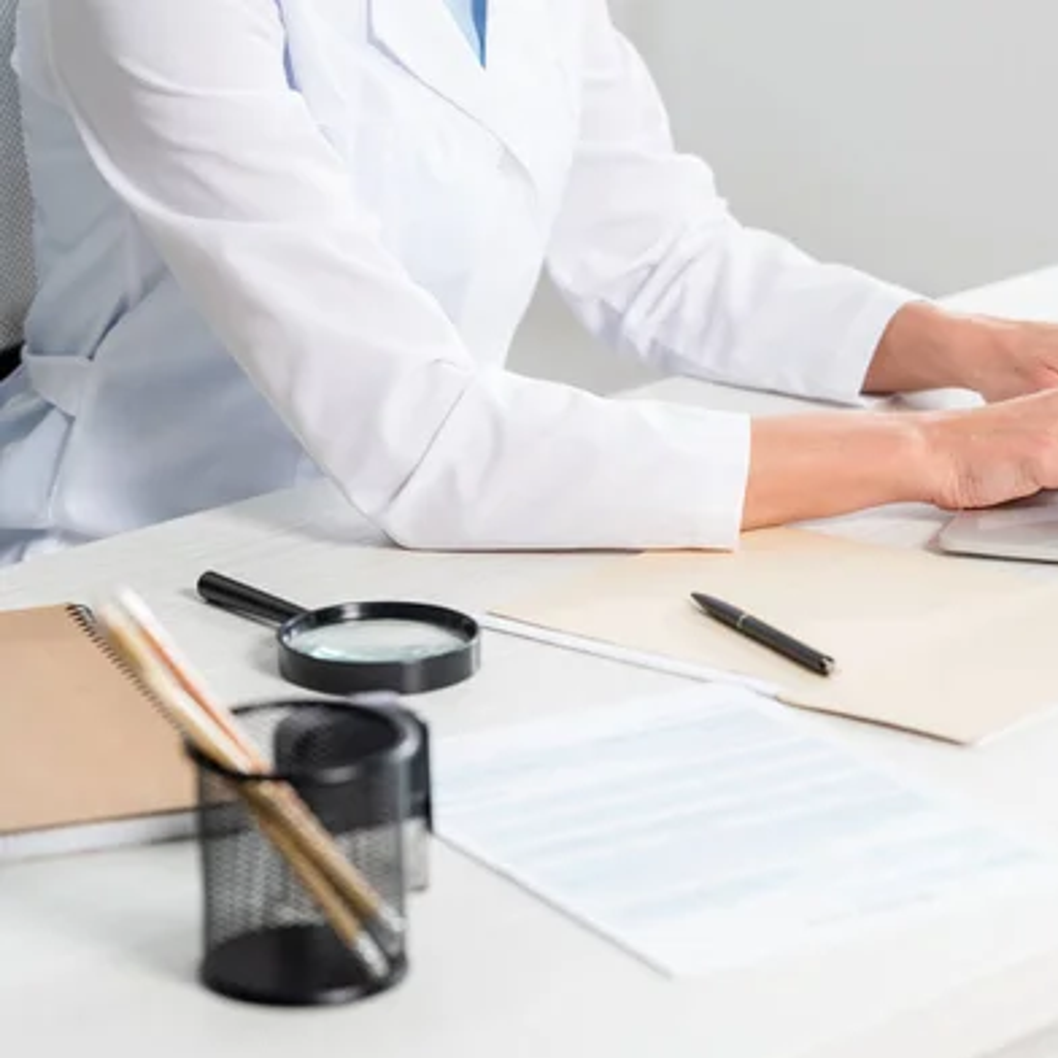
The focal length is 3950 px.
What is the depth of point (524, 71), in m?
2.007
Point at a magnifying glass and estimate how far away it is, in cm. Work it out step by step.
Position in the image: (357, 641)
Opposite edges: (198, 595), (476, 665)
Apparent size = √((476 − 198)² + (665 − 595)²) = 287 px
Actual size ≈ 11.8 cm
Distance from the camera = focal length × actual size / apparent size = 3950 × 11.8 / 287 = 162.4 cm
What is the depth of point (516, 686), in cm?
161.8
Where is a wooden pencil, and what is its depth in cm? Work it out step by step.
Position in the image: (255, 794)
Opposite edges: (103, 608), (387, 972)
Apparent size = √((387 − 103)² + (972 − 608)²) = 462 px
Actual size ≈ 15.5 cm
Distance from the camera = focal length × actual size / apparent size = 3950 × 15.5 / 462 = 132.5 cm
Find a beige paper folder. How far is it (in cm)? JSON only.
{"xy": [878, 627], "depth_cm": 168.2}
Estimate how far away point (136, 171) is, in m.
1.800
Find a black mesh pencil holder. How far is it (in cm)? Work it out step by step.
Position in the image: (300, 881)
Opposite edges: (287, 1002), (330, 703)
Apparent size = √((330 − 287)² + (1002 − 703)²) = 302 px
Actual size ≈ 10.4 cm
Distance from the camera = focal length × actual size / apparent size = 3950 × 10.4 / 302 = 136.0 cm
